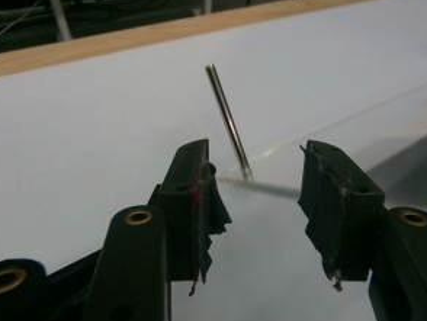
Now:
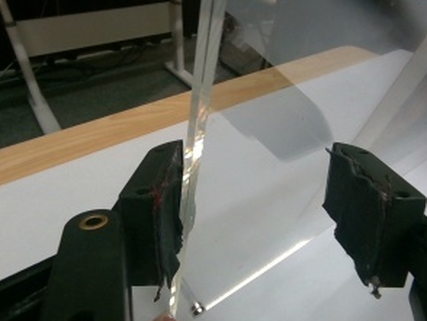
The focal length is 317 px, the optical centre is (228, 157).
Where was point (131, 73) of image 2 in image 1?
[157, 18]
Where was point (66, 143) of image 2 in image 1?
[109, 42]
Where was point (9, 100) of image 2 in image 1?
[38, 37]
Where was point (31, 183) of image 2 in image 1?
[83, 65]
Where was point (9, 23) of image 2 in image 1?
out of view
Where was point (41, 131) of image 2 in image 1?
hidden
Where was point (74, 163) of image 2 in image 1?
[120, 54]
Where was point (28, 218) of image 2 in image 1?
[83, 89]
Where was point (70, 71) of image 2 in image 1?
[97, 12]
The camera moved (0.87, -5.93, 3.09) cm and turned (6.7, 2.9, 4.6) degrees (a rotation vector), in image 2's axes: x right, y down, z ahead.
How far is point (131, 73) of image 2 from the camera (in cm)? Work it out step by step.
Same point in image 1: (157, 18)
Lens distortion: small
Corrected for the turn = (157, 18) rotated by (-6.7, -2.9, -4.6) degrees = (134, 65)
Shift in y = 65 - 73 = -8 px, too small to triangulate
Estimated depth ~ 192.6 cm
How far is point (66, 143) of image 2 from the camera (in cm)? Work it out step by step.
Same point in image 1: (109, 42)
Lens distortion: small
Corrected for the turn = (109, 42) rotated by (-6.7, -2.9, -4.6) degrees = (87, 91)
Shift in y = 91 - 143 = -52 px
Pixels from centre = 91 - 157 = -66 px
Depth = (focal length * move down - pixels from centre * move ahead) / shift = (317 * (-5.93) - (-66) * 3.09) / (-52) = (-1879.81 - (-203.94)) / (-52) = -1675.87 / (-52) = 32.2 cm
